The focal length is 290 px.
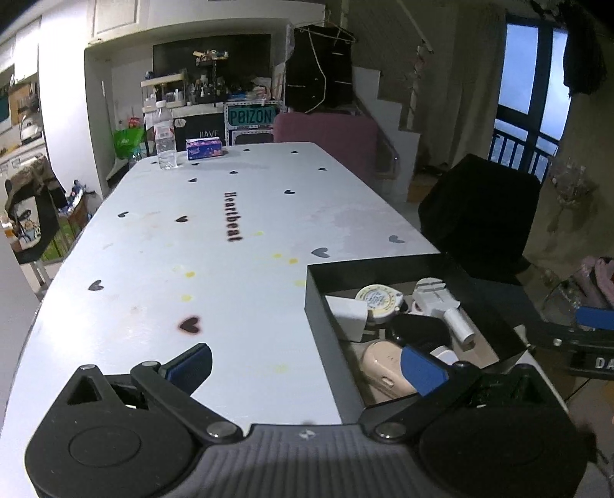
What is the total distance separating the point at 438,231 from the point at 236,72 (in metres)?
1.943

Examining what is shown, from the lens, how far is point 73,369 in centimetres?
24.3

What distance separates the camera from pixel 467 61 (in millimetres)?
1842

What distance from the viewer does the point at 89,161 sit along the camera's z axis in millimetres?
1515

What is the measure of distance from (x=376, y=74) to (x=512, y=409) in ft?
7.462

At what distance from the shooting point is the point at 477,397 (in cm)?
7.8

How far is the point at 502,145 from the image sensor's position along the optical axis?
1.984 m

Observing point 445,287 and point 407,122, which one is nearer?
point 445,287

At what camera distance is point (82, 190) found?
1566mm

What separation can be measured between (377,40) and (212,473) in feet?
7.828

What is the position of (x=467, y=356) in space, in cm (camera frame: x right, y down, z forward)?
(19.2, 9.4, 29.5)

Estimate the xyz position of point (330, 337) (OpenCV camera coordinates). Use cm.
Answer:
(2.0, 5.2, 24.7)

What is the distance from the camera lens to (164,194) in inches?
24.56

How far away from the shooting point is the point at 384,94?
1.816 m

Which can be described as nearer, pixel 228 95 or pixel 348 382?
pixel 348 382

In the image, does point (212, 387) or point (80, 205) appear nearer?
point (212, 387)

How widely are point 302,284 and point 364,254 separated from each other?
0.131 meters
